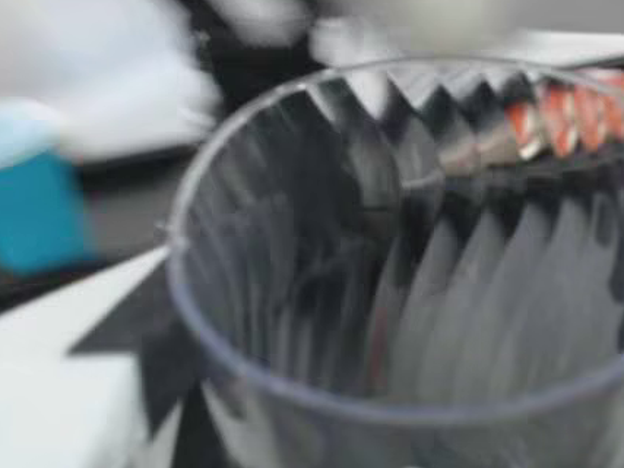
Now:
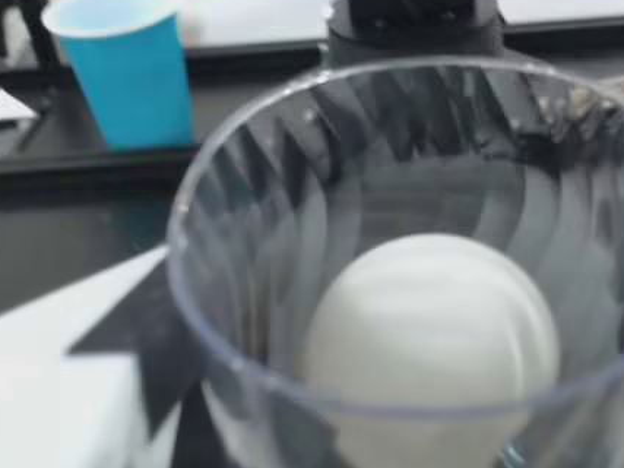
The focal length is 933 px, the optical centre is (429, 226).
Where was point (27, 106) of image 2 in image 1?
out of view
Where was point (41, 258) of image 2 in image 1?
out of view
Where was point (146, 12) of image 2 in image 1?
[28, 138]
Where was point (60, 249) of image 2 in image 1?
out of view
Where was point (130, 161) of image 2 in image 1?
[30, 282]
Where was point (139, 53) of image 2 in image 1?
[27, 180]
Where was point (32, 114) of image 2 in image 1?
out of view
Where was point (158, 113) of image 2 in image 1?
[52, 233]
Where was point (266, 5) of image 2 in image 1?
[144, 112]
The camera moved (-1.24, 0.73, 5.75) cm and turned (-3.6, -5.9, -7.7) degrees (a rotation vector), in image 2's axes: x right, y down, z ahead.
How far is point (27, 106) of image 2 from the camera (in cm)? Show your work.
Same point in image 1: out of view, so can't triangulate
Estimated depth: about 75.4 cm
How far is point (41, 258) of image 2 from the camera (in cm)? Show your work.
Same point in image 1: out of view, so can't triangulate
Estimated depth: about 57.9 cm
